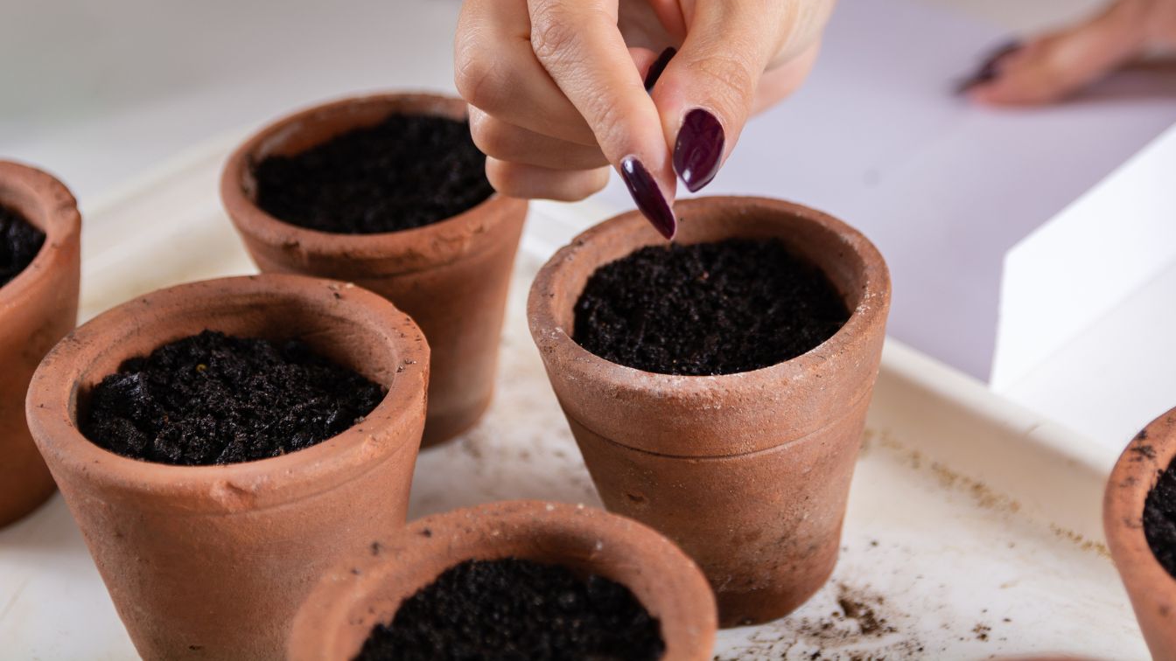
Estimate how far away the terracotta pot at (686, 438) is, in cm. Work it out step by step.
Edge pixels: (723, 195), (723, 628)
True size ≈ 8.0 cm
Apparent size = 628 - 195 = 433 px
Focal length ≈ 2700 px
Distance from the camera = focal length × true size / apparent size = 2700 × 8.0 / 433 = 49.9 cm
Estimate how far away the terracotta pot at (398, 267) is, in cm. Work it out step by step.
Edge pixels: (239, 145), (487, 411)
True size ≈ 7.4 cm
Apparent size = √((487 - 239)² + (411 - 145)²) = 364 px
Distance from the camera = focal length × true size / apparent size = 2700 × 7.4 / 364 = 54.9 cm
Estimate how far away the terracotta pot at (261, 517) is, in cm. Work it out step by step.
Edge pixels: (27, 424), (425, 424)
True size ≈ 7.2 cm
Apparent size = 425 - 27 = 398 px
Distance from the camera = focal length × true size / apparent size = 2700 × 7.2 / 398 = 48.8 cm
